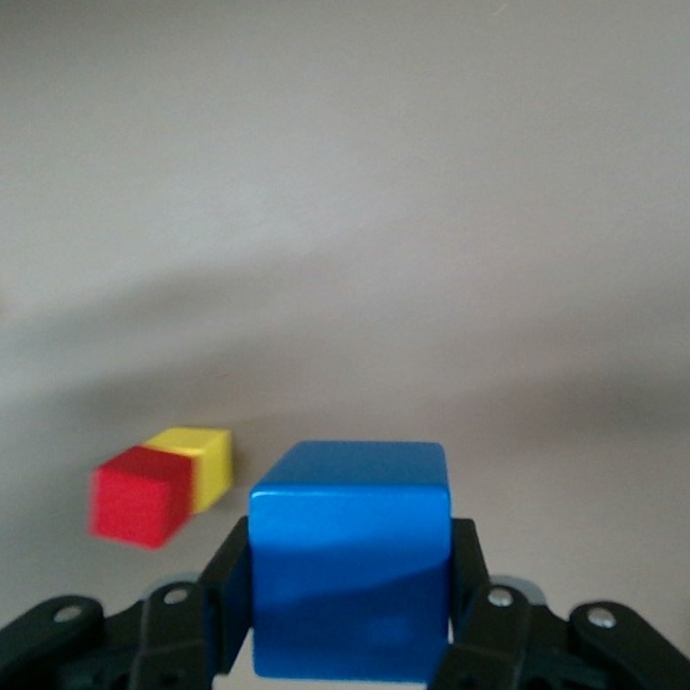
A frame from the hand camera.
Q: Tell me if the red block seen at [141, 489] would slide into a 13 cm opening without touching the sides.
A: yes
